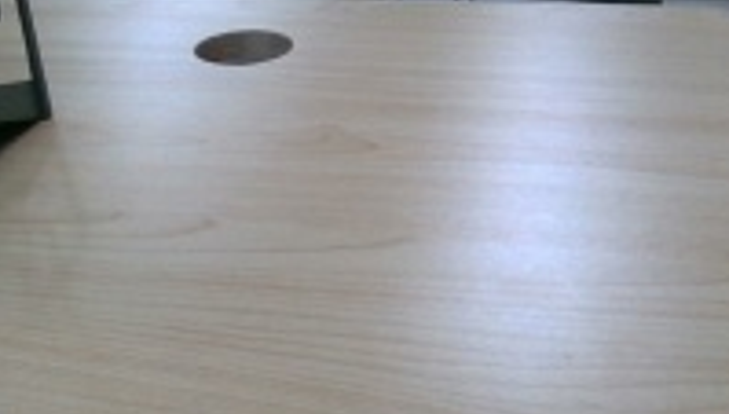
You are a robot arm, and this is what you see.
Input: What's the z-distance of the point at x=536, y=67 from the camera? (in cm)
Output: 37.5 cm
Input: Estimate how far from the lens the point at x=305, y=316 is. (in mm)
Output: 221 mm
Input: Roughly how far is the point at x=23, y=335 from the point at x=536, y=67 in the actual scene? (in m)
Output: 0.257 m
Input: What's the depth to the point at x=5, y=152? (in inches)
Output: 12.1 in
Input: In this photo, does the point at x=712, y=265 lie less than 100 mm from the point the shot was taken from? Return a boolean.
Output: false
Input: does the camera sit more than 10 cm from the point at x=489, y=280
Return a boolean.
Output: true
